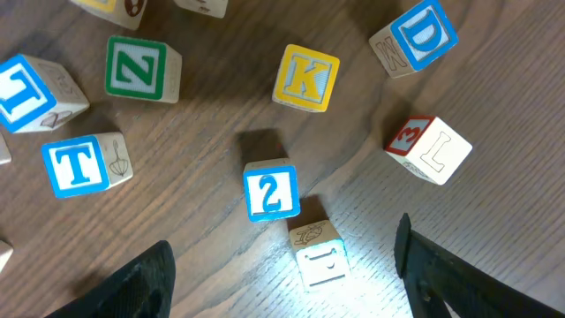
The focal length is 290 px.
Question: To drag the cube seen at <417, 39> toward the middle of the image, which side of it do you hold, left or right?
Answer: Left

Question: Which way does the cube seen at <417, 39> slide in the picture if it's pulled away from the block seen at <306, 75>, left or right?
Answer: Right

